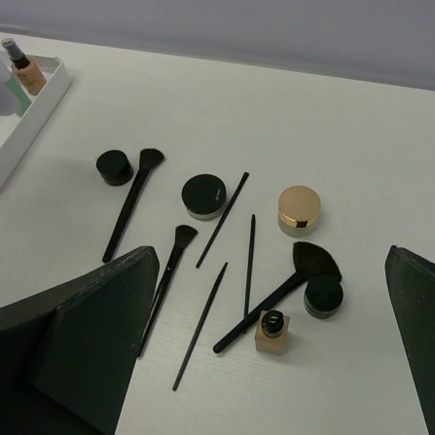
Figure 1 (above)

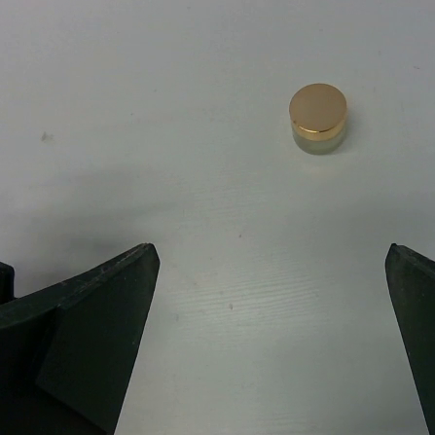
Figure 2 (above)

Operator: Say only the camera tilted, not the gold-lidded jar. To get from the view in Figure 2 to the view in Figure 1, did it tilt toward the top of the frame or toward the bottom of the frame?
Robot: toward the top of the frame
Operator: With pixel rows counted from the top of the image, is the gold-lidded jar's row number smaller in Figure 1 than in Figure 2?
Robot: no
